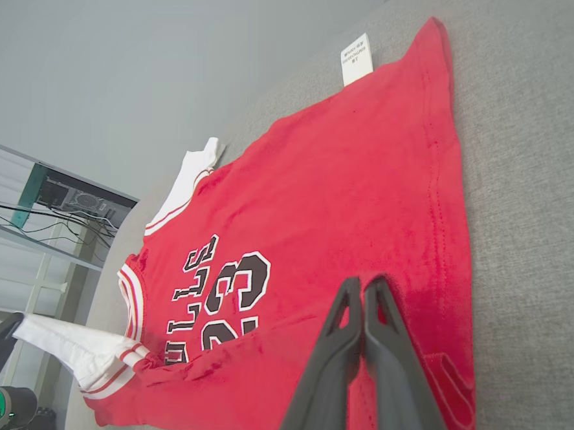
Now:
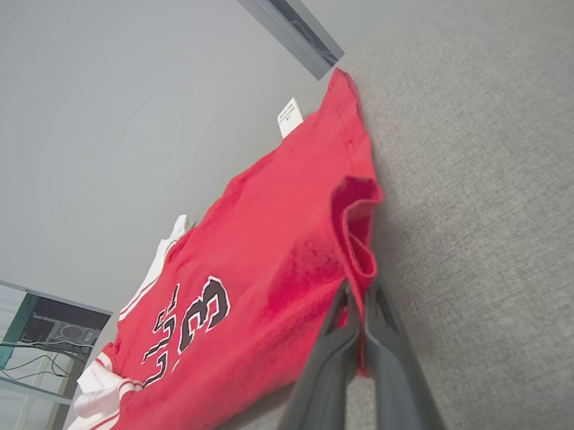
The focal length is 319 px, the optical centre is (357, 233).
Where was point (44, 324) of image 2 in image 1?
[59, 189]
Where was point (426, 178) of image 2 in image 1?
[536, 268]
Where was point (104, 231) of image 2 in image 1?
[118, 117]
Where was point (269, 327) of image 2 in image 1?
hidden
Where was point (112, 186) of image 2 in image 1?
[127, 70]
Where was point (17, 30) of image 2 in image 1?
out of view
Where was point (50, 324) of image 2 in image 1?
[64, 190]
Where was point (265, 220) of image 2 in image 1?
[318, 209]
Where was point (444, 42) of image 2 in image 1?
out of view
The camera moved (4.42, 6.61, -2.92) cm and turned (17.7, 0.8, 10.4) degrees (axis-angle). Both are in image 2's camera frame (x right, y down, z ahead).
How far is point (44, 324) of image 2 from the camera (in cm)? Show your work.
Match in image 1: (59, 189)
Lens distortion: too large to triangulate
Depth by eye ~ 120.8 cm
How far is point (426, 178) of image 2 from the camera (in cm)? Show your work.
Match in image 1: (536, 268)
Lens distortion: small
Corrected for the turn = (536, 268) rotated by (-17.7, -0.8, -10.4) degrees = (555, 337)
Parallax in y = 337 - 178 = 159 px
Pixels from centre = 337 - 233 = 104 px
Depth = (focal length * move down - pixels from centre * move ahead) / parallax = (319 * 6.61 - 104 * (-2.92)) / 159 = (2108.59 - (-303.68)) / 159 = 2412.27 / 159 = 15.2 cm
